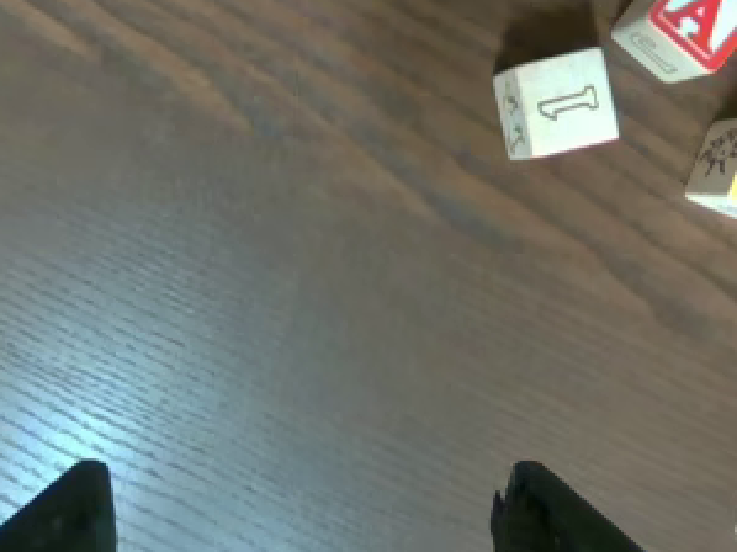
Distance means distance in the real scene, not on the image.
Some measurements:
the spot at pixel [671, 35] to the spot at pixel [430, 516] straight line: 0.186 meters
the spot at pixel [720, 484] distance from the spot at pixel [309, 80]: 0.213 meters
sensor-to-spot at pixel [718, 3] distance: 0.261 meters
the spot at pixel [671, 35] camera depth: 0.261 meters
